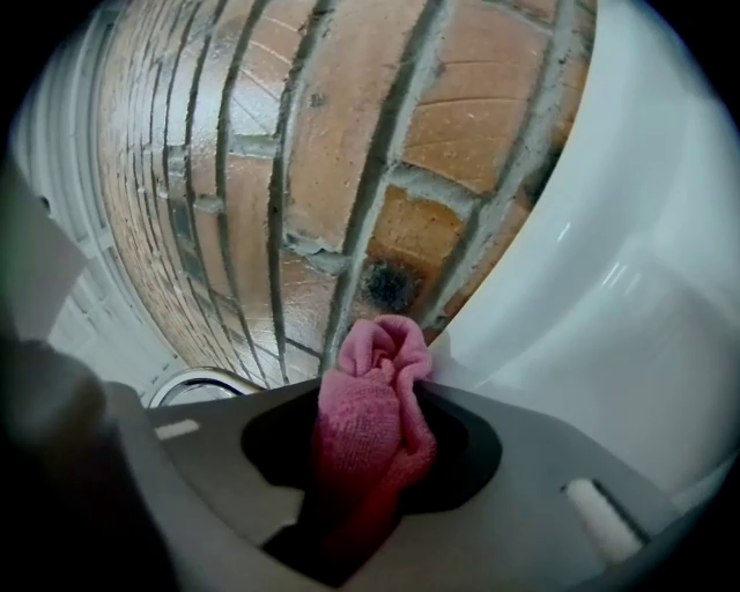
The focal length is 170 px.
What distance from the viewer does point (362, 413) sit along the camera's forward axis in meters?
0.074

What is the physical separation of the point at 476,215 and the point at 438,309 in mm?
64

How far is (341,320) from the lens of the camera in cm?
14.6

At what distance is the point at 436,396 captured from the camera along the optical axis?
79 millimetres

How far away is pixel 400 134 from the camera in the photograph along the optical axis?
6.4 centimetres

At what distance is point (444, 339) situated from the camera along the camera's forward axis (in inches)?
4.77

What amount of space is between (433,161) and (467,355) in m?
0.116

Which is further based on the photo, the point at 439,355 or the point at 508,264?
the point at 439,355

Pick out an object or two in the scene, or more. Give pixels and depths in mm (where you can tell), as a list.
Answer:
- chrome faucet [190, 382]
- bunched cloth [370, 428]: 72 mm

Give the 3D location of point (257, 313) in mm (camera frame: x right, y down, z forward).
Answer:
(-133, 23, 180)

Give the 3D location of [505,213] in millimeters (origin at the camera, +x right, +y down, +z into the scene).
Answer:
(67, -40, 71)

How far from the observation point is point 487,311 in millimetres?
94

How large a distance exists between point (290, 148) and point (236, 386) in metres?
0.205

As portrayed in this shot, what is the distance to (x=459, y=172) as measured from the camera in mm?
68

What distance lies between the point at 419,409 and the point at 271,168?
165mm

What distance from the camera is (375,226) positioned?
9.4 centimetres

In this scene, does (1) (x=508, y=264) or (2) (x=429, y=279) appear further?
(2) (x=429, y=279)

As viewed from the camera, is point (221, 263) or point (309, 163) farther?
point (221, 263)
